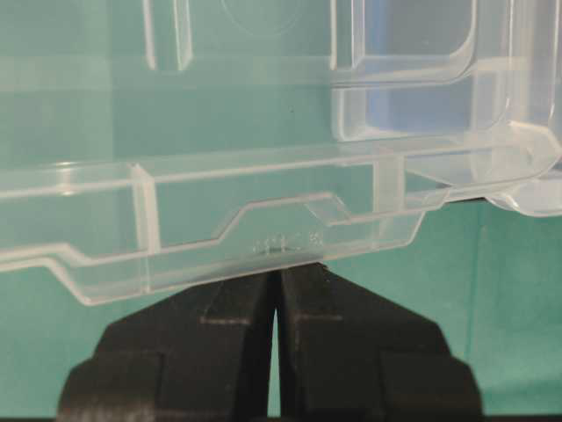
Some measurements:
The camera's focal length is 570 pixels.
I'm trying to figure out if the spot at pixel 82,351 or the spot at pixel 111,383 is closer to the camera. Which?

the spot at pixel 111,383

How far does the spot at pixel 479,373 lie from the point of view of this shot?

16.5 inches

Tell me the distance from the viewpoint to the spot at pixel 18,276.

12.6 inches

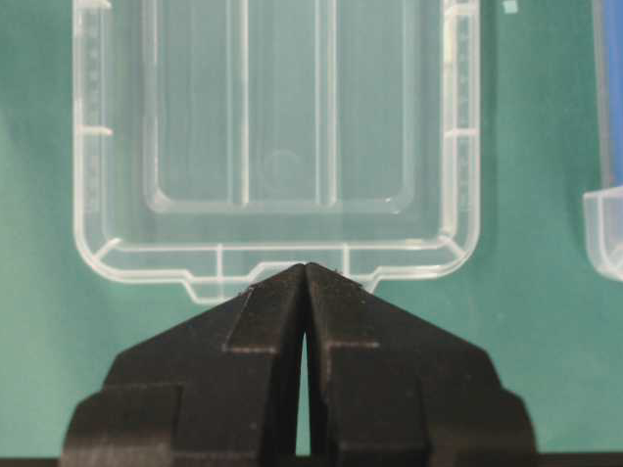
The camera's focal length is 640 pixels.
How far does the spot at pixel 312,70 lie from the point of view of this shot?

12.2 inches

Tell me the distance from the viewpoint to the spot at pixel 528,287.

12.7 inches

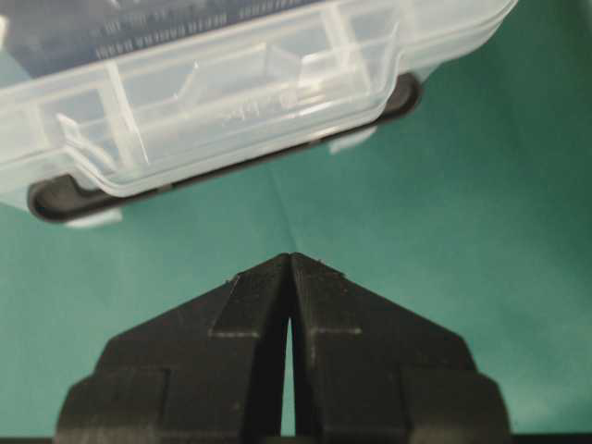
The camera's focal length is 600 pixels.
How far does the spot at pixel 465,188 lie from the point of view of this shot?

13.0 inches

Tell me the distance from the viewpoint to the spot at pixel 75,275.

11.9 inches

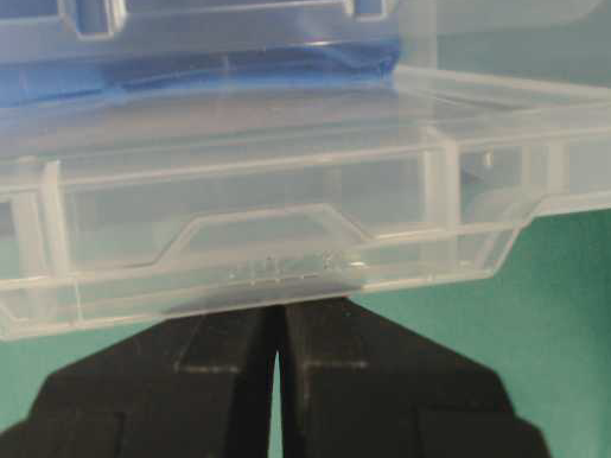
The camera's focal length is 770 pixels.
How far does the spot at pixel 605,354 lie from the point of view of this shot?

13.3 inches

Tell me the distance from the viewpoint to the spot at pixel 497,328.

12.8 inches

